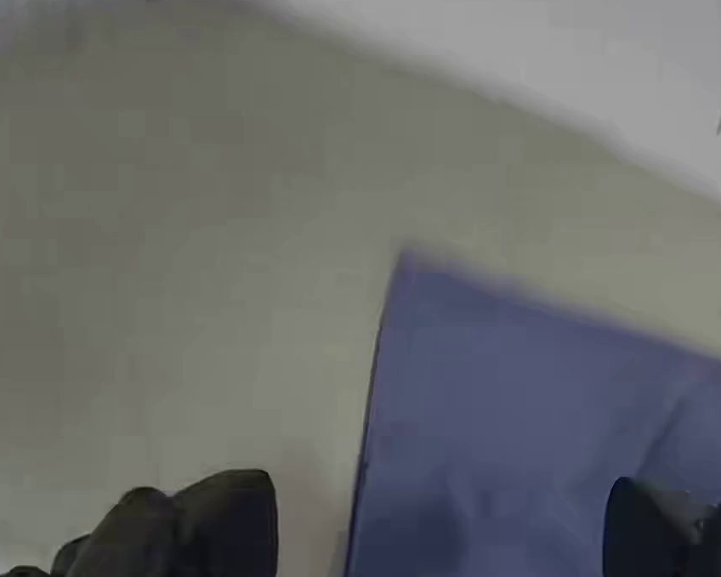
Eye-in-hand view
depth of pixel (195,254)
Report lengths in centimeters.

Approx. 35.6 cm.

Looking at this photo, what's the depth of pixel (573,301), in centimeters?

Approx. 44.1 cm.

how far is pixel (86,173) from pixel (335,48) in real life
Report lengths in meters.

Approx. 0.735 m.

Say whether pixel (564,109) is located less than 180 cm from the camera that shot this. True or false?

True.

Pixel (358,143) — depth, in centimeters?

Approx. 57.9 cm.

